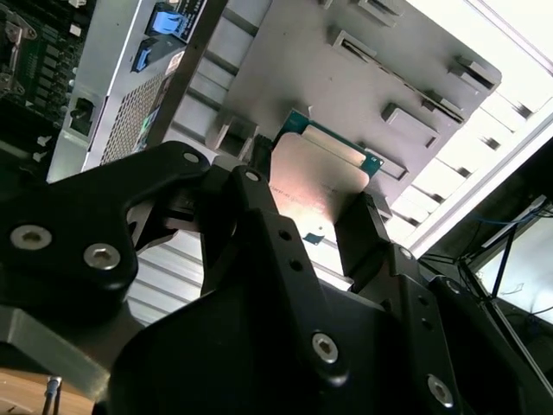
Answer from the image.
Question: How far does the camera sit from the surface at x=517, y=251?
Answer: Estimated at 1311 millimeters.

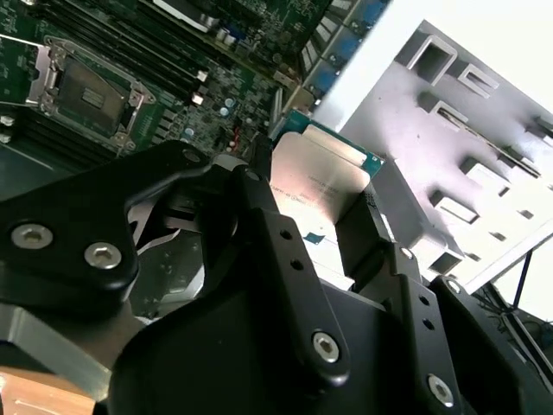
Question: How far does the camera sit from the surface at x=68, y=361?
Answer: Estimated at 60 millimeters.

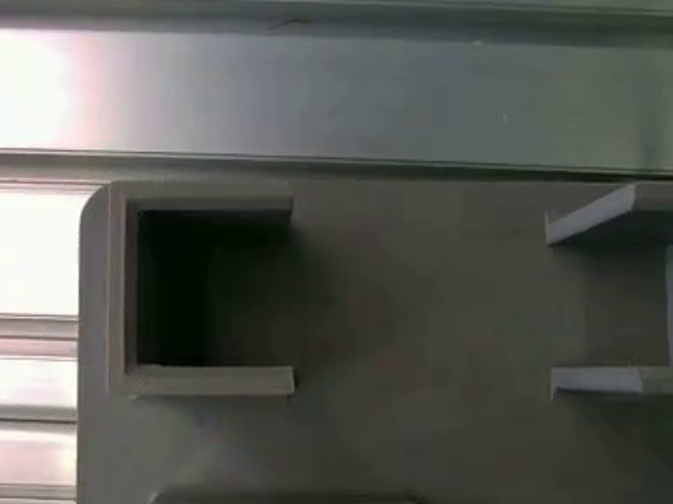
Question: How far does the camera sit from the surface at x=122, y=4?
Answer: Estimated at 183 millimeters.

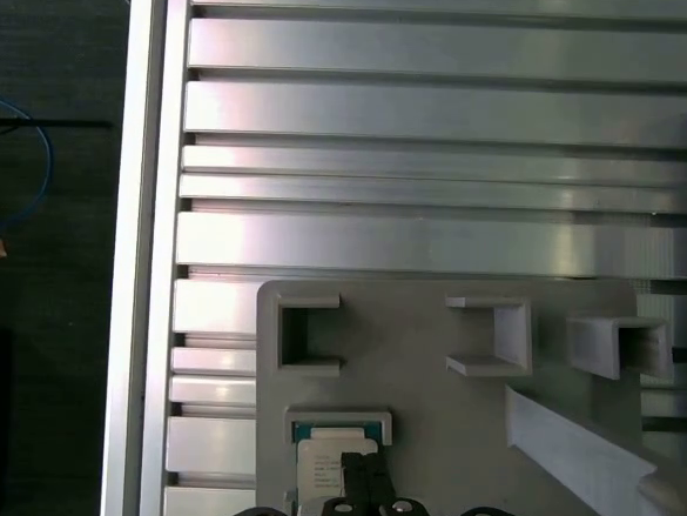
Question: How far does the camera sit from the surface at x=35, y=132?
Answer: Estimated at 1155 millimeters.

